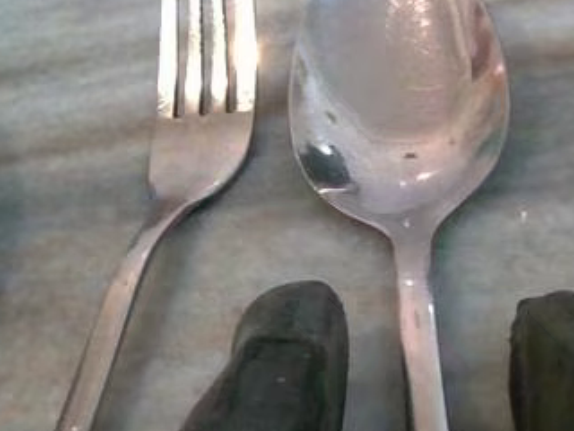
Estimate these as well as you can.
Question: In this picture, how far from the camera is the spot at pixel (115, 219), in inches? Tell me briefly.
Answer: Around 5.2 inches.

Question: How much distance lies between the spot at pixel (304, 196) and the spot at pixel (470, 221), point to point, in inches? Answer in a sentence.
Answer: It comes to 1.3 inches.

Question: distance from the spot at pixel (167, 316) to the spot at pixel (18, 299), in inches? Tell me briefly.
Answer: Straight line: 1.2 inches.

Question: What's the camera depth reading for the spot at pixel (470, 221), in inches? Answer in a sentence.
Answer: The spot at pixel (470, 221) sits about 4.7 inches away.

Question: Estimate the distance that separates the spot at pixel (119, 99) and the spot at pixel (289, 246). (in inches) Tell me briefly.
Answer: Just about 2.0 inches.

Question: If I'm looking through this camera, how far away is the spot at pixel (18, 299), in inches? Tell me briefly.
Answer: About 5.1 inches.

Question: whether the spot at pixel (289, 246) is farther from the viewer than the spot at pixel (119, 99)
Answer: No.

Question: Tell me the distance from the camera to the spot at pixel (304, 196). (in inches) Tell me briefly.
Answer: Around 5.4 inches.

